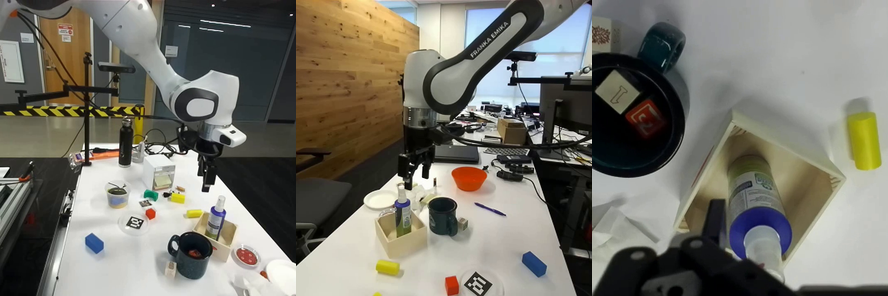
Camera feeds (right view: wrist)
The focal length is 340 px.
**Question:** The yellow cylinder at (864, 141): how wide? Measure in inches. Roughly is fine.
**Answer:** 1 in

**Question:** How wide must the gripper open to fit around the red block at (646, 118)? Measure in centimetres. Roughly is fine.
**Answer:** 3 cm

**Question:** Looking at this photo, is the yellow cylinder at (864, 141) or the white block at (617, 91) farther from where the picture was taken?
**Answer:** the yellow cylinder

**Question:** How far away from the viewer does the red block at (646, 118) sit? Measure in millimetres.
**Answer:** 324 mm

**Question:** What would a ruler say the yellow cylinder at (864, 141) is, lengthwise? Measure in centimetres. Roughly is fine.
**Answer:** 6 cm

